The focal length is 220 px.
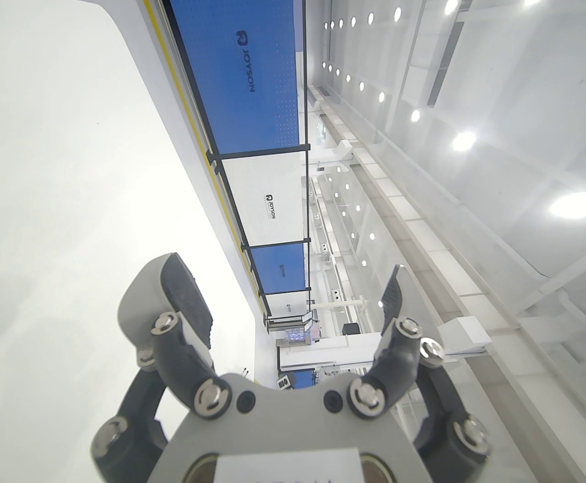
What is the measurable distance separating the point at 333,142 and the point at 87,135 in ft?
24.55

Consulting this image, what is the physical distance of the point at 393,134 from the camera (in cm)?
466.1

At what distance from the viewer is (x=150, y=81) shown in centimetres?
125.4

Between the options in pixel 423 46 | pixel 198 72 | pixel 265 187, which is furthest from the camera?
pixel 423 46

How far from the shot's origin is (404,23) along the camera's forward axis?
363.8 centimetres

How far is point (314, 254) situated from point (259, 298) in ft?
9.70

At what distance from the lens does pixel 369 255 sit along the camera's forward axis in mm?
5836

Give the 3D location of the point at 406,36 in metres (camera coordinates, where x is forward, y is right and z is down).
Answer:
(3.653, 2.100, -4.000)

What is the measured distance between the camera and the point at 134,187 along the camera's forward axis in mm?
289

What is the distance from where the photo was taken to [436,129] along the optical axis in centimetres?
358.4

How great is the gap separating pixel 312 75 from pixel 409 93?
15.461 feet

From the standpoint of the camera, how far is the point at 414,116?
3.94m

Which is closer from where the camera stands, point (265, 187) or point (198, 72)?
point (198, 72)

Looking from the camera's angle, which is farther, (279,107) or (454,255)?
(454,255)

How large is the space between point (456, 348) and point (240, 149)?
3995 millimetres

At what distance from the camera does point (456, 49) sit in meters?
2.91

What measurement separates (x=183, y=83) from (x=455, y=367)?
5.26 meters

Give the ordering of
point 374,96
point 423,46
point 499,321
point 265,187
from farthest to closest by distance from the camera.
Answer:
point 374,96 > point 423,46 > point 499,321 > point 265,187

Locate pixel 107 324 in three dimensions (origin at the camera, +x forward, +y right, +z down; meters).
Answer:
(0.229, -0.207, 0.077)

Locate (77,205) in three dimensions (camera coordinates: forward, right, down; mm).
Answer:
(207, -218, -51)

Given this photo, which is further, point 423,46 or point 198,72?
point 423,46

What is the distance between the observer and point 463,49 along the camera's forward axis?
2780mm

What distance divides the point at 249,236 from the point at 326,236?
13.519ft
